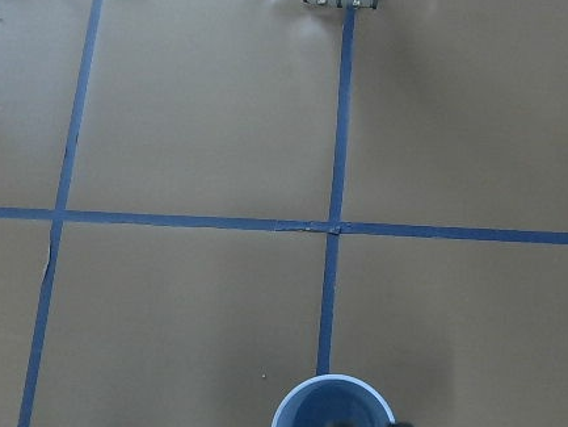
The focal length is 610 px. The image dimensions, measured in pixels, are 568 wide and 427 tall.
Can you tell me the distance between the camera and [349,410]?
0.447m

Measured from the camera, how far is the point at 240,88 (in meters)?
0.564

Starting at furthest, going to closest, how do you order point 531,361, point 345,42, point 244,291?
point 345,42
point 244,291
point 531,361

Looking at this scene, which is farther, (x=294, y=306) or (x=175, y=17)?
(x=175, y=17)

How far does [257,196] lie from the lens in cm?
53.2

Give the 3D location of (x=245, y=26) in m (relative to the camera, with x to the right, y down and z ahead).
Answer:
(-0.035, -0.173, 0.581)

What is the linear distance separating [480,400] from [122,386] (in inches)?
11.29

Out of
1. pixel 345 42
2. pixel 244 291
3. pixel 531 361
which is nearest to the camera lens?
pixel 531 361

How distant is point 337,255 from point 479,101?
7.25 inches

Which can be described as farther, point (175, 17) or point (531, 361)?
point (175, 17)

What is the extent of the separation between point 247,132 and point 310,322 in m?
0.179

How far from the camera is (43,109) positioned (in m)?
0.585

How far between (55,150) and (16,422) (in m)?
0.237

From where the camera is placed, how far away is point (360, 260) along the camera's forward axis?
50.3 cm

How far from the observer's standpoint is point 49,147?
0.573 metres

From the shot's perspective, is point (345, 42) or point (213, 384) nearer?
point (213, 384)

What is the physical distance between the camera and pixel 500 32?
545mm

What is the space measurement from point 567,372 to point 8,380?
1.484 ft

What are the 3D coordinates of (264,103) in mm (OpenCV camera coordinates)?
(-17, -99, 556)

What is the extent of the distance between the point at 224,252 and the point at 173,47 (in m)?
0.205

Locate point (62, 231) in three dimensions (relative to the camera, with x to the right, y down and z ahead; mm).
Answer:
(-193, 16, 547)

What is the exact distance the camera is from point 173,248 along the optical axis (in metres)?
0.529

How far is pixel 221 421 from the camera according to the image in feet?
1.582
